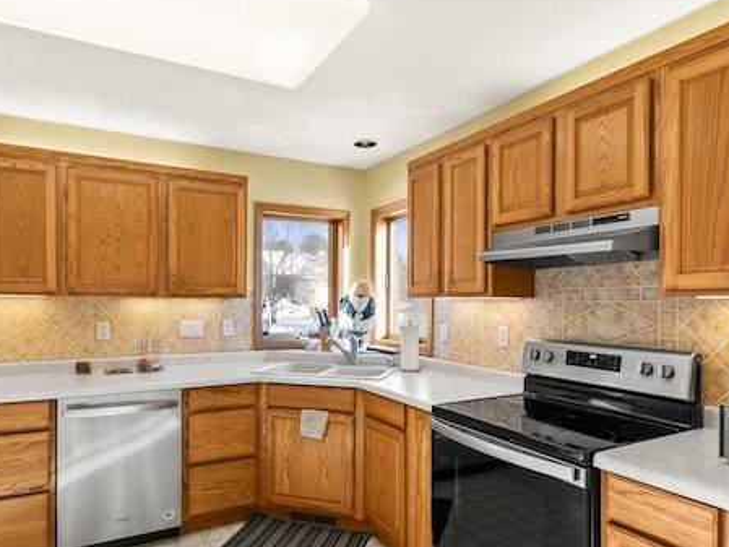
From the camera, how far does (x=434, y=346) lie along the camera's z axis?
133 inches

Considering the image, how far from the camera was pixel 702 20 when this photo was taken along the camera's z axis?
6.59 ft

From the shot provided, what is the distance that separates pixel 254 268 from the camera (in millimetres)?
3824

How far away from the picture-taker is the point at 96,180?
2952 millimetres

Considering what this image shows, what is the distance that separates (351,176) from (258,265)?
1.10 meters

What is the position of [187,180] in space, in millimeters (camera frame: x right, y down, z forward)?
(-1137, -591, 3216)

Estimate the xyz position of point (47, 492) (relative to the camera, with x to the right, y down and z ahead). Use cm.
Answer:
(-161, 112, 246)

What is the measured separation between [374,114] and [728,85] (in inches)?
72.2

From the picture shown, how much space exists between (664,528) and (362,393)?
170 centimetres

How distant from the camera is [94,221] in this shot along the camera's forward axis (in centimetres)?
294

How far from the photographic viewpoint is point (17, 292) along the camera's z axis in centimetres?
274

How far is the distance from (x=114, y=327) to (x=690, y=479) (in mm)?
3196

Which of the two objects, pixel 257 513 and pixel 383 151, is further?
pixel 383 151

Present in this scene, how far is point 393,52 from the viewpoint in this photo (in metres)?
2.34

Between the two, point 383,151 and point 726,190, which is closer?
point 726,190

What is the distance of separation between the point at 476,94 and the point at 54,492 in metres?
3.05

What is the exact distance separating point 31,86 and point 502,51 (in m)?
2.40

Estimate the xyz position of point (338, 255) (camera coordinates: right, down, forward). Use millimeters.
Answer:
(-221, -147, 4211)

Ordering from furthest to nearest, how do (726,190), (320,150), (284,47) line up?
(320,150), (284,47), (726,190)

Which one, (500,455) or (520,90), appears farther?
(520,90)

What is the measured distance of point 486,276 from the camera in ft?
8.37

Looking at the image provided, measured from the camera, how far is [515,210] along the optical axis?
2419 millimetres

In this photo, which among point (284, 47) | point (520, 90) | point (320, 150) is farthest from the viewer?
point (320, 150)
